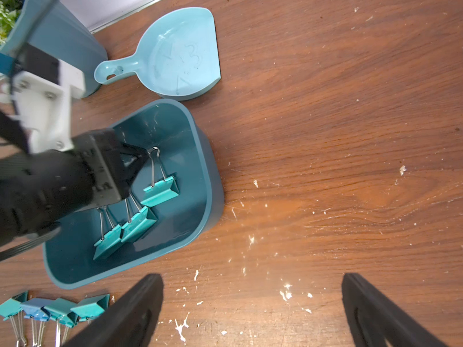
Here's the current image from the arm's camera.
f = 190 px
Query: Taking the camera as the origin, where is the teal binder clip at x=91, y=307? Express it as x, y, z in cm along x forward, y left, z up.
Result: [28.2, 21.7, -18.1]
Query: What are the components, in cm, of the vector that starts at the fingertips and ends at the light blue dustpan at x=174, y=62? Use camera axes x forward, y left, z up.
Result: [23.1, 11.2, 22.6]
